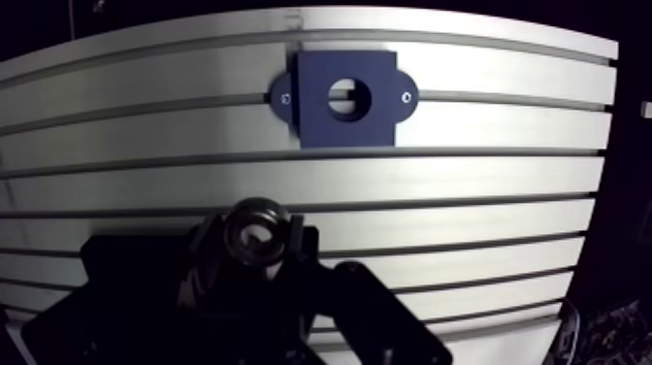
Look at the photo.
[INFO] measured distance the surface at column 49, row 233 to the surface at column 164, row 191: 169 millimeters
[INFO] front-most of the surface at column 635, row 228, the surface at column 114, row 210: the surface at column 114, row 210
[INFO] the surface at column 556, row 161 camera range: 325 millimeters
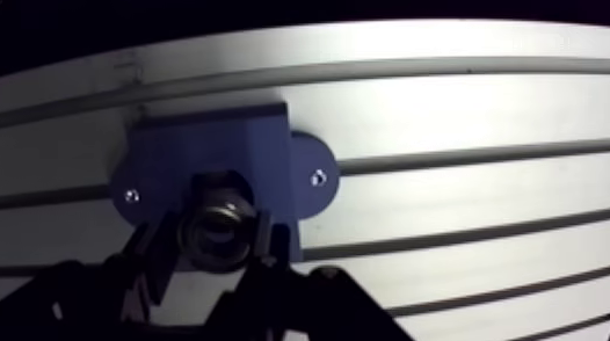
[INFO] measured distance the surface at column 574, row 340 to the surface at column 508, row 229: 143 millimeters
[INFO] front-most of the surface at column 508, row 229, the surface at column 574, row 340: the surface at column 508, row 229
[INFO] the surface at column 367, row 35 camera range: 205 millimeters
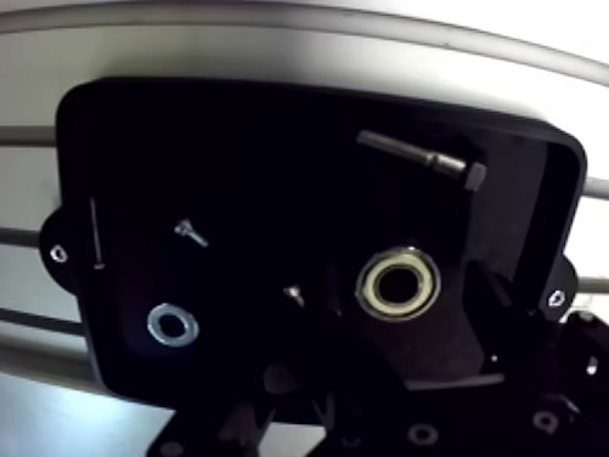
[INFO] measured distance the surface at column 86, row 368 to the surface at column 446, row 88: 223 millimeters
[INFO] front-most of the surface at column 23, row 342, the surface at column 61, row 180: the surface at column 61, row 180
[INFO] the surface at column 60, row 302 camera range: 209 millimeters
